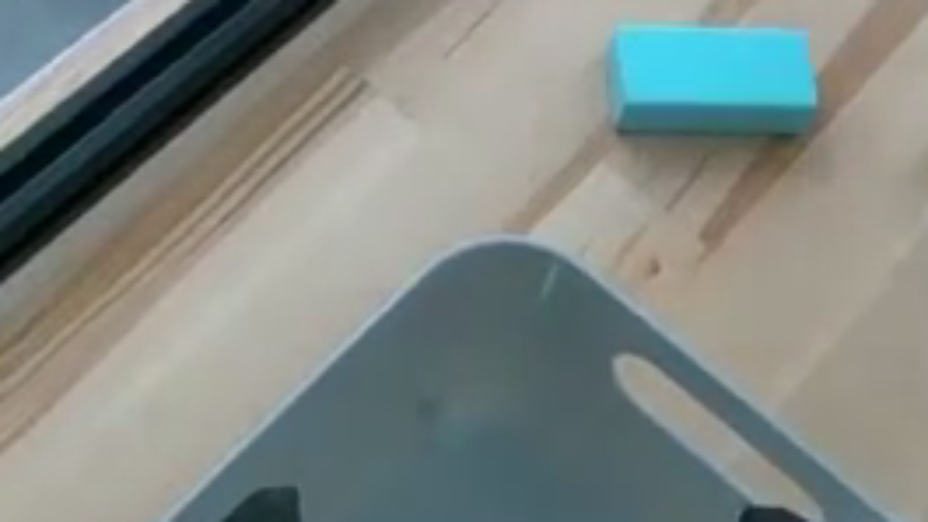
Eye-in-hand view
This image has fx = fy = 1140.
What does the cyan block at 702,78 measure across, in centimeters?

3 centimeters

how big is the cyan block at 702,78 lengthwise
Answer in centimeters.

6 centimeters

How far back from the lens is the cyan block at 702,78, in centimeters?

34 centimeters

